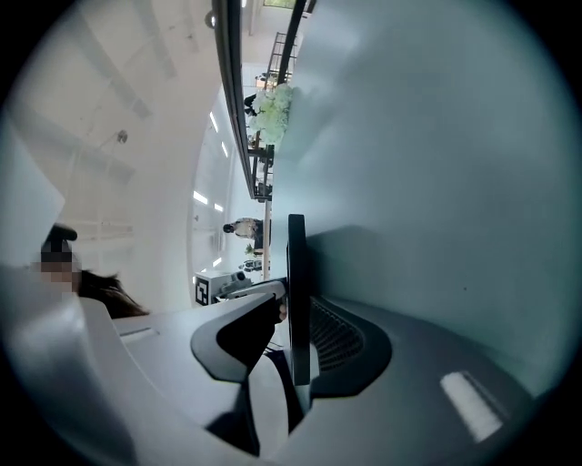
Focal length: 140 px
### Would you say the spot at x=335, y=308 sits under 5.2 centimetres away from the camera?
No

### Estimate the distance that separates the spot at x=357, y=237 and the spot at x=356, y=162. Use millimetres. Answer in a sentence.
The distance separating the spot at x=357, y=237 and the spot at x=356, y=162 is roughly 48 millimetres.

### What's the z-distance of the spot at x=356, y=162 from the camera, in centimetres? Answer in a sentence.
The z-distance from the camera to the spot at x=356, y=162 is 7.8 centimetres.

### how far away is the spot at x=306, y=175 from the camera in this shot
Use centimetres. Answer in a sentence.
The camera is separated from the spot at x=306, y=175 by 17.6 centimetres.

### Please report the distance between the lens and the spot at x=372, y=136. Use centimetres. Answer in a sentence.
From where the picture was taken, the spot at x=372, y=136 is about 6.3 centimetres away.

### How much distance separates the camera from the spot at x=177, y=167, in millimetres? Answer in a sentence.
From the lens, the spot at x=177, y=167 is about 2138 millimetres away.

